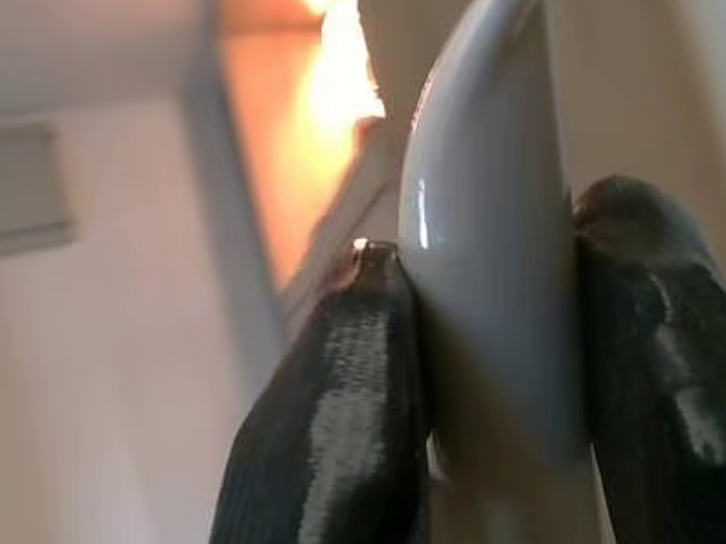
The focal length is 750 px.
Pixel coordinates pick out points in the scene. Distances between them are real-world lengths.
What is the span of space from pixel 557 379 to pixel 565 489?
0.014 meters

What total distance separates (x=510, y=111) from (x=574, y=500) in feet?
0.150

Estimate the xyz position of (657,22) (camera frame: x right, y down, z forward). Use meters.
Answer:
(0.351, -0.298, 0.854)

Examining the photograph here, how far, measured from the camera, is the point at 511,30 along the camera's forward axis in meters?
0.071

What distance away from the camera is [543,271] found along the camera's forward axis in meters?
0.078

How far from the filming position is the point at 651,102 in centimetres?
85.3

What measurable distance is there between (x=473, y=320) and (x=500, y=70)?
0.086 ft

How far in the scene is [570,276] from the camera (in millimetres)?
80

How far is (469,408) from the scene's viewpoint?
82 mm

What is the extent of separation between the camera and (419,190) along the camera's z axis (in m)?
0.079

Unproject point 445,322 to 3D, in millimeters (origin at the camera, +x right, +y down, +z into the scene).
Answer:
(9, 5, 80)

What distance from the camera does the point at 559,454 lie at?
0.083m

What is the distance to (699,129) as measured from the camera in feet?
2.825

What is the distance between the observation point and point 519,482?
8.4 cm

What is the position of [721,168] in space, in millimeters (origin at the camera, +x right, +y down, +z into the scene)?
(431, -125, 855)
